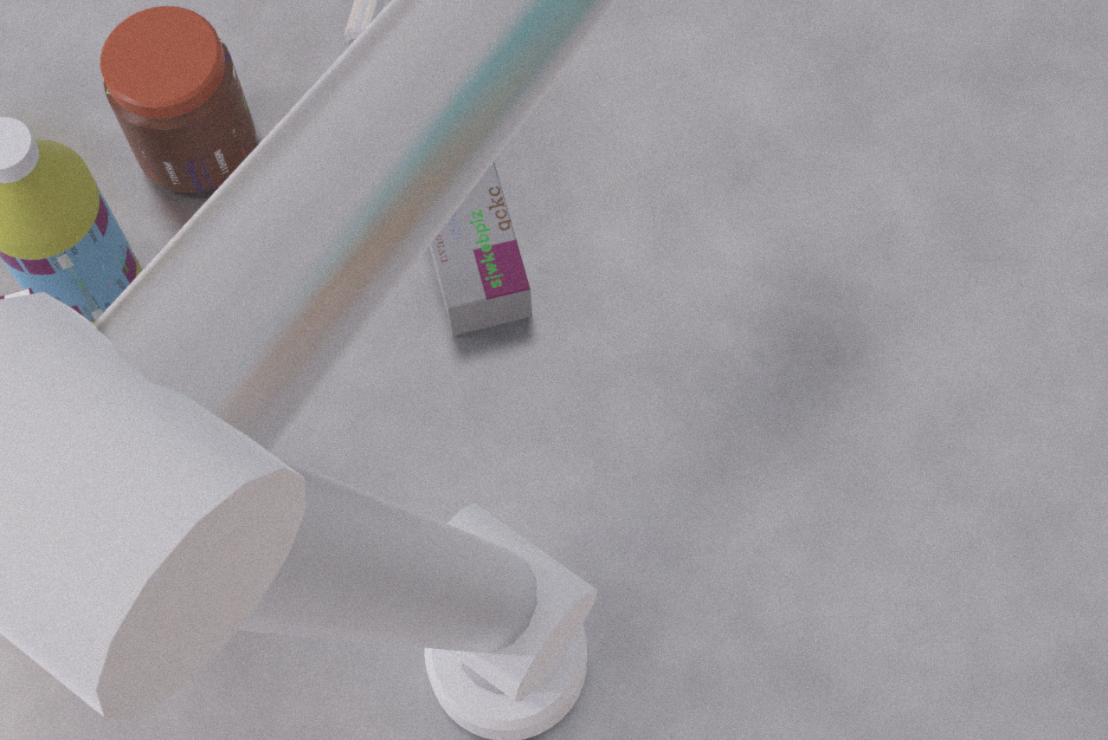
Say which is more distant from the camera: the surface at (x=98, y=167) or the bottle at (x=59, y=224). surface at (x=98, y=167)
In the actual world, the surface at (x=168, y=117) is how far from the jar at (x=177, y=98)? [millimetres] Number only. 15
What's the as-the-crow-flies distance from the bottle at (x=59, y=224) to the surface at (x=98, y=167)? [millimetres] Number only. 153
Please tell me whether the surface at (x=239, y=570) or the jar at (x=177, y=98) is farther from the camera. jar at (x=177, y=98)
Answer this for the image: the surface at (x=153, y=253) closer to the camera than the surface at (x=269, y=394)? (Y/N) N.
